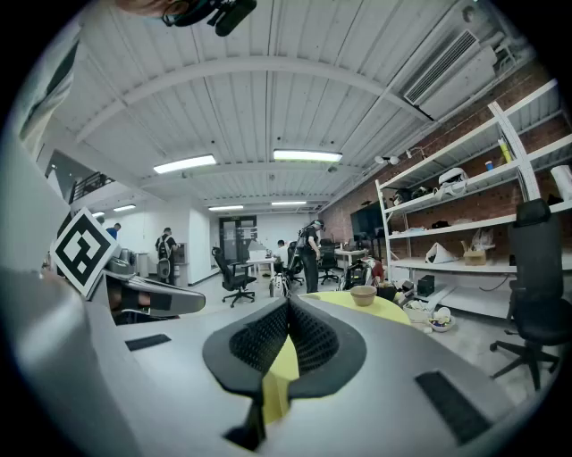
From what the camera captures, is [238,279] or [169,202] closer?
[238,279]

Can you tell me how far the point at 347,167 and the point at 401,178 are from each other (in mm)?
1891

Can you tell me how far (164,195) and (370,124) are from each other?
238.79 inches

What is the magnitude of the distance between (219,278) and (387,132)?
20.870 feet

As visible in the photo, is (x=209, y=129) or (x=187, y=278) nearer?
(x=209, y=129)

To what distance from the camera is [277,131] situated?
2.11 m

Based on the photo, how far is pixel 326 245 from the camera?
12.327 ft

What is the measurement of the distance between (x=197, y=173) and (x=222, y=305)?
9.684 ft

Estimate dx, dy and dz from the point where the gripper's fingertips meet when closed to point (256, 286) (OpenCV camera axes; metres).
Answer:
(-0.884, 1.500, 3.331)

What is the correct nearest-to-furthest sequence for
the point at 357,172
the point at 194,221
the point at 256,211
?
the point at 357,172
the point at 194,221
the point at 256,211

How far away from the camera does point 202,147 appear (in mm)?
2175

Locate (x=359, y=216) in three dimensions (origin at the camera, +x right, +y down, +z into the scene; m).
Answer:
(1.690, -0.315, 3.083)

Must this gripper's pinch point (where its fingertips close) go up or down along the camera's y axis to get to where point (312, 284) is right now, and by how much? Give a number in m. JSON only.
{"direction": "down", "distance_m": 0.986}

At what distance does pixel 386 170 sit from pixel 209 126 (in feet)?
12.11

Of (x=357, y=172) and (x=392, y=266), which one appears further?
(x=357, y=172)

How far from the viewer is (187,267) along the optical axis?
11.443 ft

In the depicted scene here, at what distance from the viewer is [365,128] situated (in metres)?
2.02

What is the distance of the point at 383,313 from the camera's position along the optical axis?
42.4 centimetres

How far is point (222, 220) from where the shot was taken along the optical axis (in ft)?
17.86

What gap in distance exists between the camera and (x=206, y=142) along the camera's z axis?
2070 mm

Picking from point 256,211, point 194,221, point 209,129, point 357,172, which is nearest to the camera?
point 209,129

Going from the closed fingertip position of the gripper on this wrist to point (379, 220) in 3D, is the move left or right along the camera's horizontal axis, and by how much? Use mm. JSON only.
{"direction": "right", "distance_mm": 1795}

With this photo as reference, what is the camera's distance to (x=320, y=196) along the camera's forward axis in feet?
17.68

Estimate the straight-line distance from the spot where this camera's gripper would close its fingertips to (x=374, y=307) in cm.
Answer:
61.3

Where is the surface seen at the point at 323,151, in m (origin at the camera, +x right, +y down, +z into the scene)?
(0.599, -1.422, 2.233)

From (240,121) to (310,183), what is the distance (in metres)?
2.96

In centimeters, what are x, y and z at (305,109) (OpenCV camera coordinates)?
(23.1, -184.6, 167.5)
